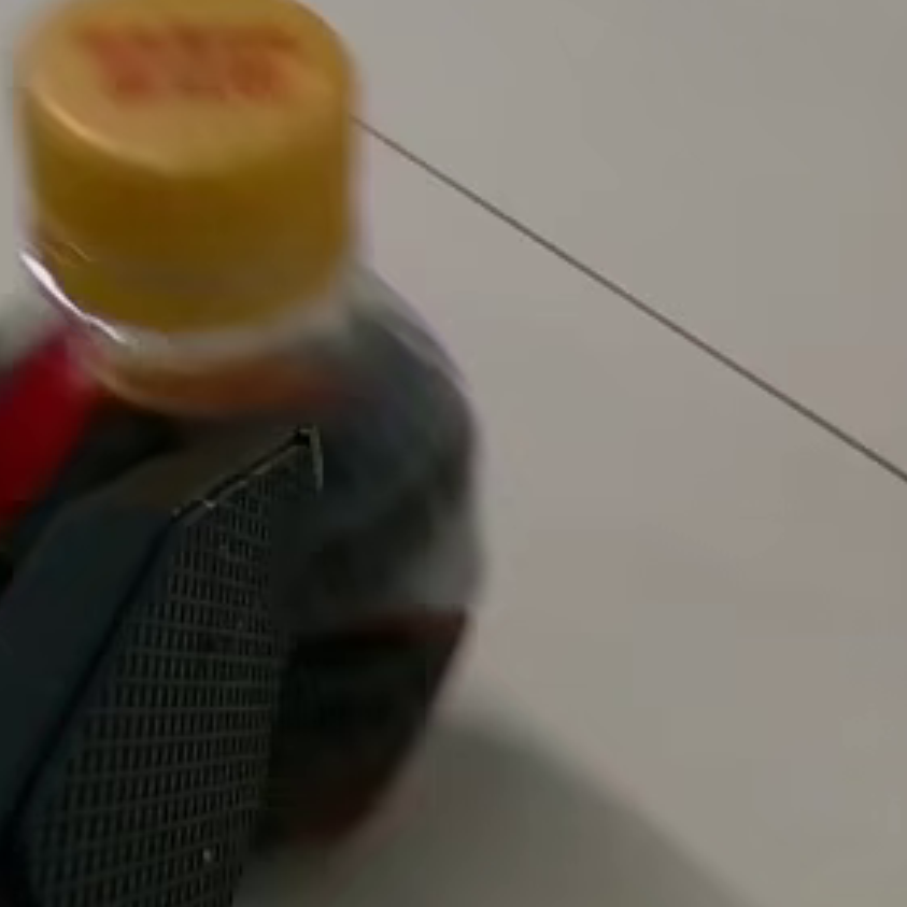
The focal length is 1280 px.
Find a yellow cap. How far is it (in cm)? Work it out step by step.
Pixel: (185, 101)
Edges: (24, 151), (350, 151)
Apparent size = 350 - 24 = 326 px
Actual size ≈ 3.0 cm
Distance from the camera = focal length · actual size / apparent size = 1280 · 3.0 / 326 = 11.8 cm
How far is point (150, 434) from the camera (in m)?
0.135
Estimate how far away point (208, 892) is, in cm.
7.7
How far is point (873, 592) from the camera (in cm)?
28.3
